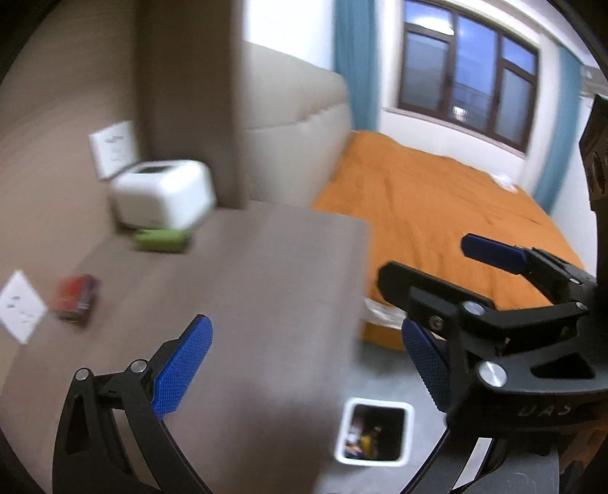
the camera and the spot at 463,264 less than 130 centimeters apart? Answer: yes
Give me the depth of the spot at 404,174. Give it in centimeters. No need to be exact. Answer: approx. 122 centimeters
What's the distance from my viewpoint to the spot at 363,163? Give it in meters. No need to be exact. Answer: approx. 1.25 meters
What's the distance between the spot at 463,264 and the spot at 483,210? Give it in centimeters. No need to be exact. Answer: approx. 62 centimeters
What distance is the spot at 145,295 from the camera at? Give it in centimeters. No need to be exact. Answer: approx. 23 centimeters
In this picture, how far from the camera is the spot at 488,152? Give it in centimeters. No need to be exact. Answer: approx. 160 centimeters
